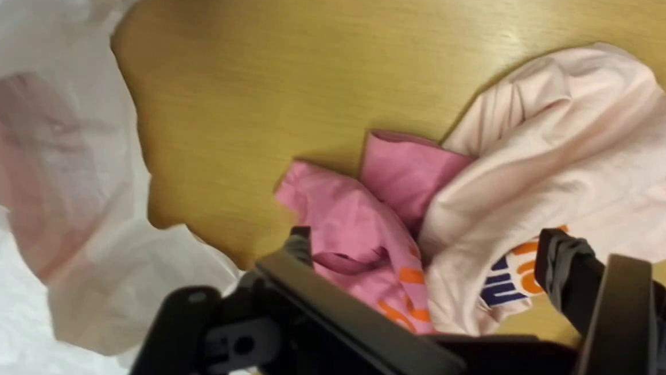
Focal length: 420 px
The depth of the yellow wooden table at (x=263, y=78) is 32 cm.
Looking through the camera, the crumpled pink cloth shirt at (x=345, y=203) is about 32 cm away.
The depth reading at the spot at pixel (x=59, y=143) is 35 cm.
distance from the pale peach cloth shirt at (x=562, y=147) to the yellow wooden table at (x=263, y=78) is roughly 22 cm
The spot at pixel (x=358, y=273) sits 33 cm from the camera.
